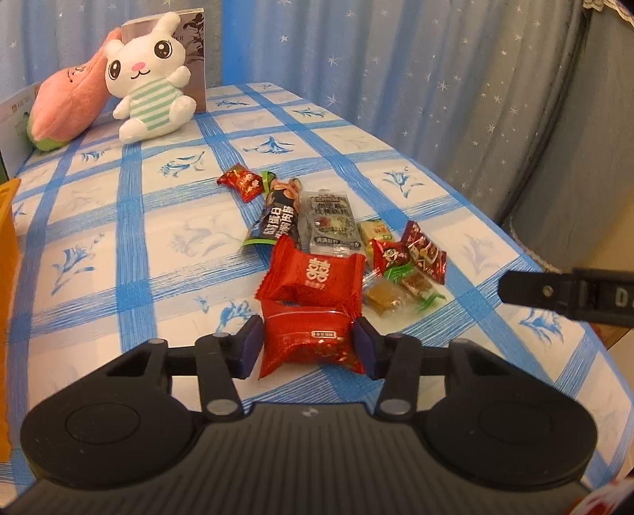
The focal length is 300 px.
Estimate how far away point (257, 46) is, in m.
0.575
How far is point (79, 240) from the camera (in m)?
0.214
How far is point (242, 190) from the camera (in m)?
0.272
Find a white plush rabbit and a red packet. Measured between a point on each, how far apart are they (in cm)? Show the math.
White plush rabbit: pixel (146, 72), depth ≈ 29.5 cm
Red packet: pixel (298, 277), depth ≈ 18.4 cm
Offset in the image plane ≈ 32.7 cm
Depth offset = 29.5 - 18.4 = 11.1 cm
Distance = √(offset in the image plane² + depth offset²) = √(32.7² + 11.1²) = 34.5 cm
